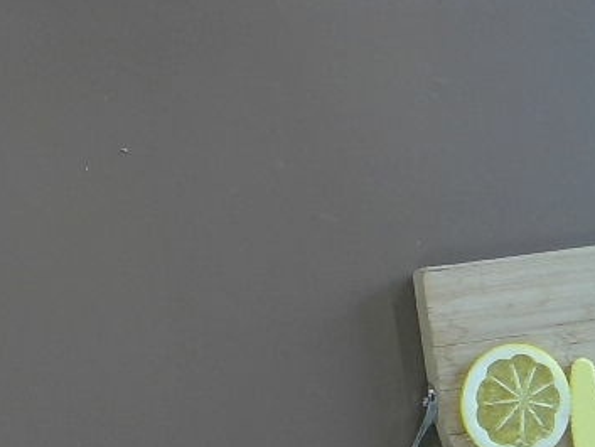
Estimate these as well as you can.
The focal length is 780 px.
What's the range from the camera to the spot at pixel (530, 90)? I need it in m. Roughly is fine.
0.45
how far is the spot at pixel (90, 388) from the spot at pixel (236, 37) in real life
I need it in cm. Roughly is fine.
20
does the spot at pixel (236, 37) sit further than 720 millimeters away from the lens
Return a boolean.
False
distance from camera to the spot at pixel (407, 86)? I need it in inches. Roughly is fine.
17
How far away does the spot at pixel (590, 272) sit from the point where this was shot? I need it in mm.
429
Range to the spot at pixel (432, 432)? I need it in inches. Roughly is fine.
16
